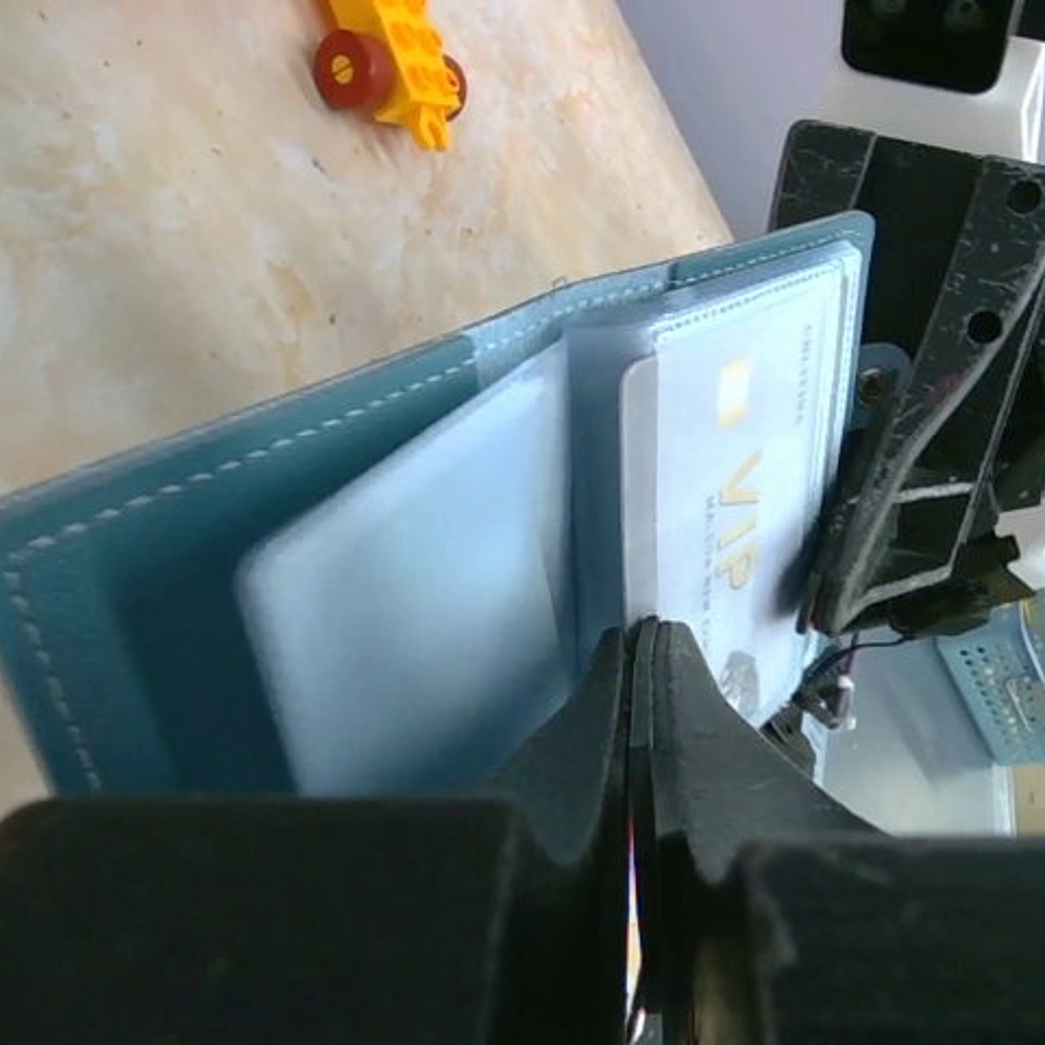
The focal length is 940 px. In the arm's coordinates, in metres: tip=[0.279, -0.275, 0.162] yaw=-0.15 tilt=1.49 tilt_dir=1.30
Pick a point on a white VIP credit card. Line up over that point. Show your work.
White VIP credit card: at (734, 482)
Spot straight below the gripper: (130, 791)
Error right in the image: about 0.001 m
Error up in the image: about 0.025 m
Image right, in the arm's axes = (cos(yaw), sin(yaw)) = (cos(-0.15), sin(-0.15)) = (0.989, -0.149)
Image up, in the arm's axes = (-sin(yaw), cos(yaw)) = (0.149, 0.989)
Move = error right * image right + error up * image up = 0.001 * (0.989, -0.149) + 0.025 * (0.149, 0.989) = (0.005, 0.025) m
Target = tip + move = (0.279, -0.275) + (0.005, 0.025) = (0.284, -0.250) m
Distance to move = sqrt(0.005^2 + 0.025^2) = 0.025 m
Lined up to begin with (within 0.02 m)? 0.025 >= 0.02, so no
